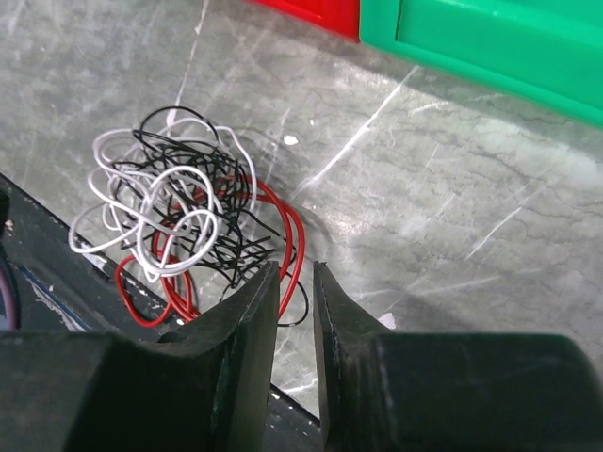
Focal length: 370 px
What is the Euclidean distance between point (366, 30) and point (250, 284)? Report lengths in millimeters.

103mm.

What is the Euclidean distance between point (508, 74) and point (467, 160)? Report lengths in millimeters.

45mm.

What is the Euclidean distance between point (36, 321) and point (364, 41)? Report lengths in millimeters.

343mm.

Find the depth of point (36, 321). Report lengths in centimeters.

31.3cm.

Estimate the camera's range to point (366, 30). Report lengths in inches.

5.5in.

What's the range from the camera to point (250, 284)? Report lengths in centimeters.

11.6cm.

